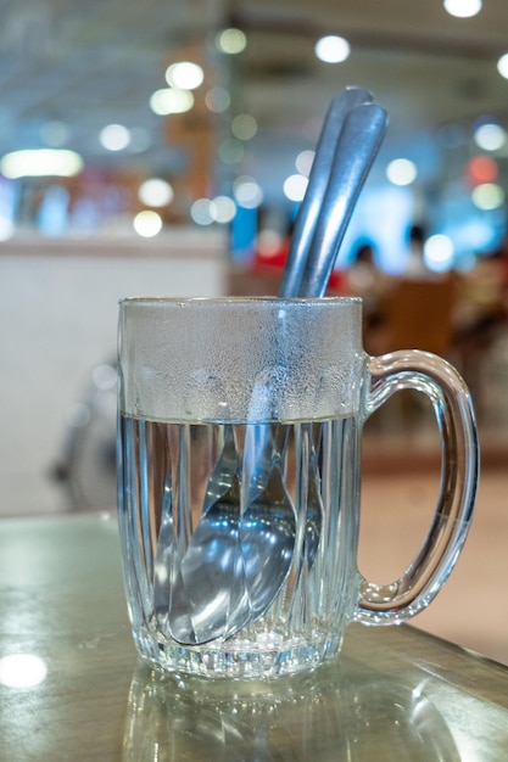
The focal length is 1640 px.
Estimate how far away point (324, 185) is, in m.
0.560
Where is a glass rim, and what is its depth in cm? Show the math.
Position in the image: (235, 301)
Opposite edges: (118, 301), (362, 301)
Apparent size = 362 - 118 = 244 px
Physical size ≈ 7.9 cm
Distance = focal length · physical size / apparent size = 1640 · 7.9 / 244 = 53.1 cm
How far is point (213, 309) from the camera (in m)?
0.521
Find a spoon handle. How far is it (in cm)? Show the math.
Position in the image: (318, 188)
Opposite edges: (284, 295), (350, 88)
Apparent size = √((350 - 284)² + (295 - 88)²) = 217 px
Physical size ≈ 7.5 cm
Distance = focal length · physical size / apparent size = 1640 · 7.5 / 217 = 56.7 cm
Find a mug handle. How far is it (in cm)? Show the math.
Position in the image: (450, 486)
Opposite edges: (413, 615), (433, 354)
Apparent size = √((433 - 413)² + (615 - 354)²) = 262 px
Physical size ≈ 8.6 cm
Distance = focal length · physical size / apparent size = 1640 · 8.6 / 262 = 53.8 cm
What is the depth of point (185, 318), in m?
0.525
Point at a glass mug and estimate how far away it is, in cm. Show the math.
Position in the image: (264, 481)
Opposite edges: (261, 674), (272, 298)
Apparent size = √((272 - 261)² + (674 - 298)²) = 376 px
Physical size ≈ 12.3 cm
Distance = focal length · physical size / apparent size = 1640 · 12.3 / 376 = 53.6 cm
